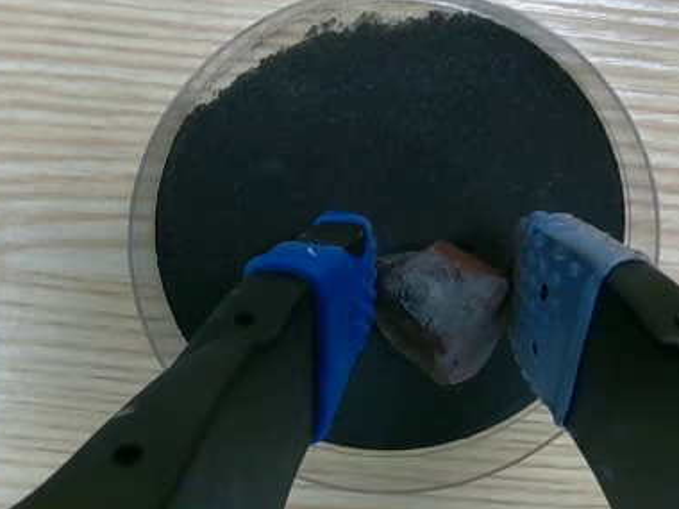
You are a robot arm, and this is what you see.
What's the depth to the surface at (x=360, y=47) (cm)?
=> I'd say 12.2 cm.
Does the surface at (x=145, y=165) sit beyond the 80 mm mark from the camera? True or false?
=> true
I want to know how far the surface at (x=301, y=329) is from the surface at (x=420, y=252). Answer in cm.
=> 3.2 cm or so.
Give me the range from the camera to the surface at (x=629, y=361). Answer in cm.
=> The surface at (x=629, y=361) sits about 10.6 cm away.
